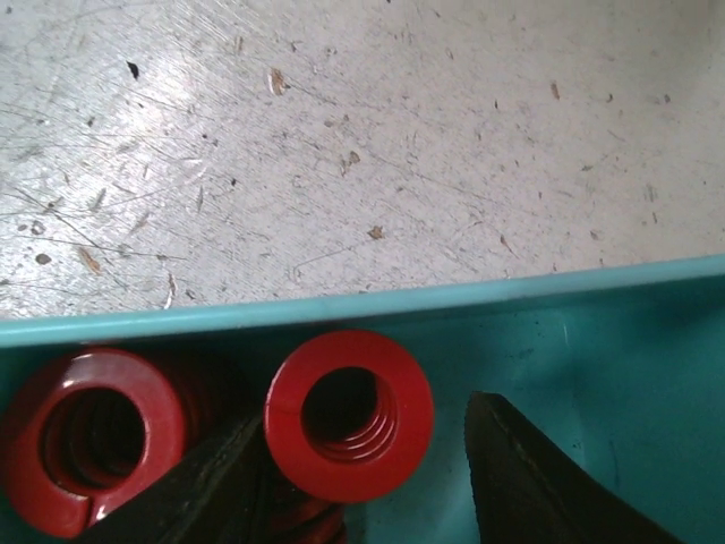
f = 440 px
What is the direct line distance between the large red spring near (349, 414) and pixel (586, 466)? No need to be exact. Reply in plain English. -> Straight line: 8 centimeters.
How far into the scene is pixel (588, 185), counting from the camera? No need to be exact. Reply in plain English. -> It's 14 centimeters away.
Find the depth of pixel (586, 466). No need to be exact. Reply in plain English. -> 13 centimeters.
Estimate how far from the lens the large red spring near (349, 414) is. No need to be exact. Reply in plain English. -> Depth: 12 centimeters.
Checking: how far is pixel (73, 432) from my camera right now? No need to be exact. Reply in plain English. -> I'd estimate 8 centimeters.
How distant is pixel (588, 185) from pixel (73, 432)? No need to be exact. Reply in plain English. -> About 15 centimeters.
